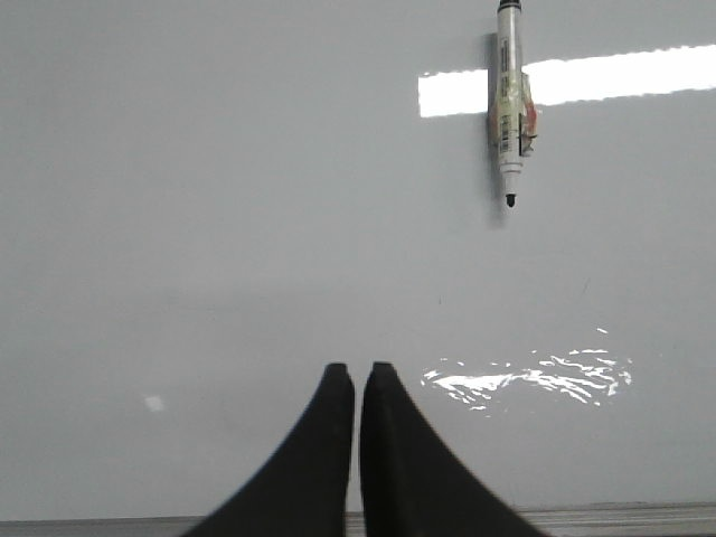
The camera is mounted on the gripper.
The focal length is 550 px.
| end effector line-up move for the marker | right 9.9cm; up 2.7cm |
| the marker offset from fingertips along pointing direction | 25.0cm |
